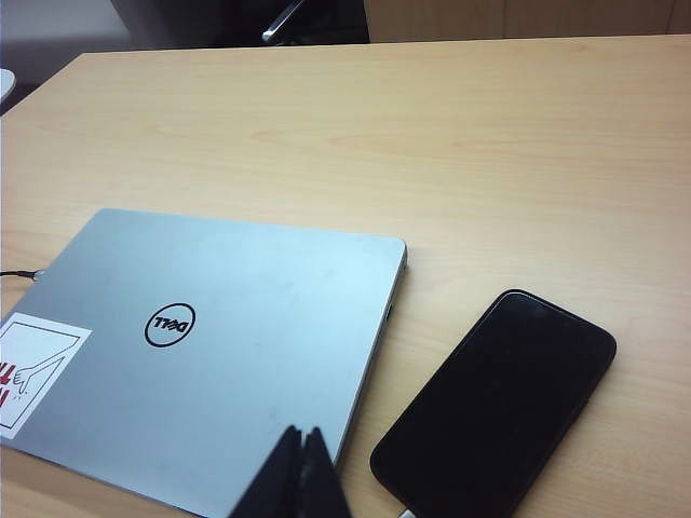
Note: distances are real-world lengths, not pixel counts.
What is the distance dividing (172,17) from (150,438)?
2.09 metres

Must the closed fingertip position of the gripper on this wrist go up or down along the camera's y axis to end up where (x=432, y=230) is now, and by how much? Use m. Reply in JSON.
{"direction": "up", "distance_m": 0.061}

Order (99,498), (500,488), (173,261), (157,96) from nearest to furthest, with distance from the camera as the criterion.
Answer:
(500,488)
(99,498)
(173,261)
(157,96)

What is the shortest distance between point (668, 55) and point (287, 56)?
0.48 m

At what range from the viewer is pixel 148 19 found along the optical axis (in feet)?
6.20

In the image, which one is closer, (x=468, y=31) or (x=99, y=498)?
(x=99, y=498)

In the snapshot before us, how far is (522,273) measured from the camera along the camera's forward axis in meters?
0.38

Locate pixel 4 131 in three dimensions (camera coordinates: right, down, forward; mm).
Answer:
(-511, -186, 724)

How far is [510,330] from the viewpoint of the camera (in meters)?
0.33

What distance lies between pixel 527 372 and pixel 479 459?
0.06m

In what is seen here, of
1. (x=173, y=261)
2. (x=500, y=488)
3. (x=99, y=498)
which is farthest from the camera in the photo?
(x=173, y=261)

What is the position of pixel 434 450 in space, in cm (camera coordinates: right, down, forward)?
(4.9, 11.4, 29.0)

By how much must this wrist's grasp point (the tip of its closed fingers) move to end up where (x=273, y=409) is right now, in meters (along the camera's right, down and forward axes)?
(-0.041, 0.061, 0.220)

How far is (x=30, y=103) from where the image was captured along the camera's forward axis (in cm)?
77.5

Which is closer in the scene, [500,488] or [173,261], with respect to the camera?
[500,488]

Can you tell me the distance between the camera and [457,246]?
406 millimetres

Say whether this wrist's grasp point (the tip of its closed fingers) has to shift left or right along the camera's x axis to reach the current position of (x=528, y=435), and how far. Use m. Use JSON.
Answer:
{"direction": "right", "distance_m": 0.111}

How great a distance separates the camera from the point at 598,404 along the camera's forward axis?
0.984 ft

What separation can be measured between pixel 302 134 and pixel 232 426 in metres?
0.35

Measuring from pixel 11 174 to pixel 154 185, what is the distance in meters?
0.23

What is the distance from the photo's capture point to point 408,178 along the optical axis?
47.7 cm

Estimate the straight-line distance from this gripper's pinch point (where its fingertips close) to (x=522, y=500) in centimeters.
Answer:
22.0

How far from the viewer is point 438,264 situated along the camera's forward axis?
39.7cm

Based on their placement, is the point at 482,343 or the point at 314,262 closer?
the point at 482,343

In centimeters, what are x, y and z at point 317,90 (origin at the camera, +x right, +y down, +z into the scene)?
(-4.3, -21.4, 62.7)

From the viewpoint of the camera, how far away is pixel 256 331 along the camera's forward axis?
36.0 cm

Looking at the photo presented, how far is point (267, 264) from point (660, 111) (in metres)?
0.40
